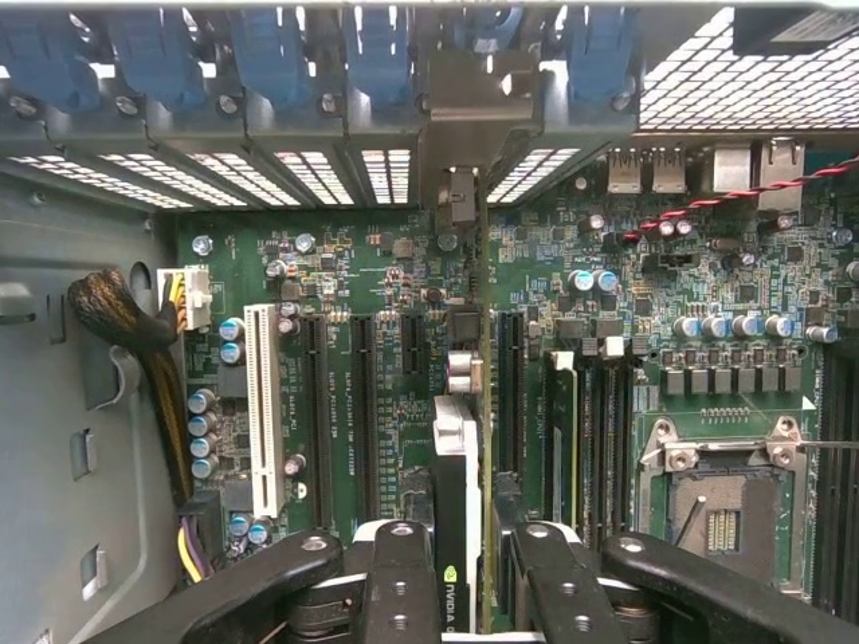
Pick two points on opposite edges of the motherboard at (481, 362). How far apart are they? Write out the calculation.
Real span ≈ 27.8 cm
Edge pixels: (185, 342), (825, 387)
Span in pixels = √((825 - 185)² + (387 - 342)²) = 642 px
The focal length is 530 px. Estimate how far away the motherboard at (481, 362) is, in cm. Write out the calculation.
Distance = focal length · real span / span in pixels = 530 · 27.8 / 642 = 23.0 cm
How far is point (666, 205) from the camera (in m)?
0.217
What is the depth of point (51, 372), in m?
0.149
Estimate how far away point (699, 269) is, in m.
0.225
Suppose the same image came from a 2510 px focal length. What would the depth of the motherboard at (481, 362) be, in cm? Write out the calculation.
Distance = focal length · real span / span in pixels = 2510 · 27.8 / 642 = 108.7 cm
